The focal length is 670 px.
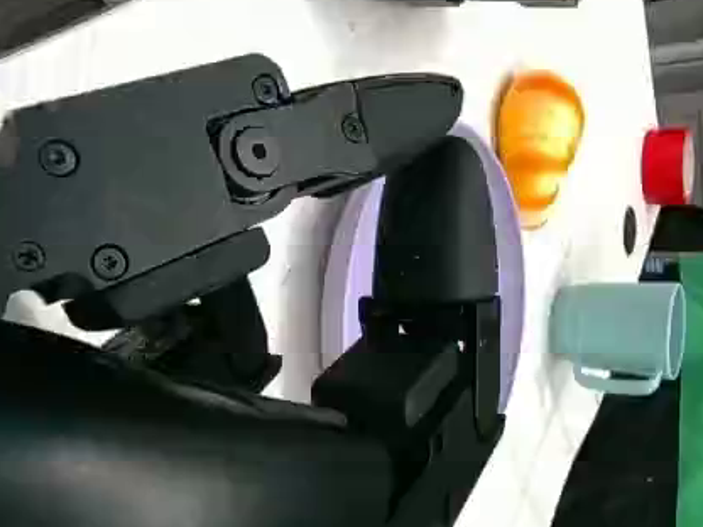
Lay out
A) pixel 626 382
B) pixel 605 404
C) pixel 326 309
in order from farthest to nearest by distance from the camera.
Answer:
pixel 605 404
pixel 626 382
pixel 326 309

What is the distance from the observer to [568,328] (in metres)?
0.531

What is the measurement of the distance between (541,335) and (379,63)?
11.48 inches

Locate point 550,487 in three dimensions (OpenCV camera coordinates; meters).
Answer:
(0.176, 0.199, 0.565)

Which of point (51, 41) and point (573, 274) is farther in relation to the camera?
point (573, 274)

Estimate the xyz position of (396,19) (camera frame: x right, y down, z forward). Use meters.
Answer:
(0.023, -0.121, 0.335)

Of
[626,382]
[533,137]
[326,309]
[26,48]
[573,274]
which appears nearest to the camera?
[26,48]

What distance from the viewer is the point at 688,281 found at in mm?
1112

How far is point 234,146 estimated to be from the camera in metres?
0.082

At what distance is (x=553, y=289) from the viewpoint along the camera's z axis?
1.786ft

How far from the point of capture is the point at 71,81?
0.632ft

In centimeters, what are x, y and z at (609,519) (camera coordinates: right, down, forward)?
(36.7, 36.6, 89.9)

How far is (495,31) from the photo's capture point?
1.418 feet

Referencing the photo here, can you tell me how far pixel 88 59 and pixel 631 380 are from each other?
17.34 inches

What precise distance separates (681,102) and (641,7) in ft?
4.857

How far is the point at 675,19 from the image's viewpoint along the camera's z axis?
6.846 feet

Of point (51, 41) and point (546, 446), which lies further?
point (546, 446)

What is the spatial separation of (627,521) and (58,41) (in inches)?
37.00

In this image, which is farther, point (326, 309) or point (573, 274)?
point (573, 274)

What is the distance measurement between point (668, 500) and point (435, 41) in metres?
0.798

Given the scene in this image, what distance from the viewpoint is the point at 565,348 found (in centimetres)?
53.6

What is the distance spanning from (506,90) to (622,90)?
29.9cm

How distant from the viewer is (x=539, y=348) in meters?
0.525
